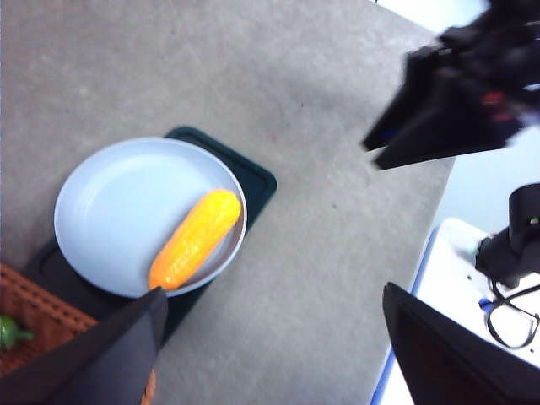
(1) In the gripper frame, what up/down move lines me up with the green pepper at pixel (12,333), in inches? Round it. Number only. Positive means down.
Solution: 6
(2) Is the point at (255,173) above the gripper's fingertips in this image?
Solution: yes
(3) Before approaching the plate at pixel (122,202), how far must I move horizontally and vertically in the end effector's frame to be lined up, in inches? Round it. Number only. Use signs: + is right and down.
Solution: [-7, 4]
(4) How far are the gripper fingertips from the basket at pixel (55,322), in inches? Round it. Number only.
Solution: 11
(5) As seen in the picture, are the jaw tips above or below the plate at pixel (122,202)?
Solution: below
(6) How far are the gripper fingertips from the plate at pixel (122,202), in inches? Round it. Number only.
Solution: 15
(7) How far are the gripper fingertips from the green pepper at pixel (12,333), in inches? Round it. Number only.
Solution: 12
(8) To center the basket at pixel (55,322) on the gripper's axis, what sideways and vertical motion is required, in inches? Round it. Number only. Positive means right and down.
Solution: [-7, 5]
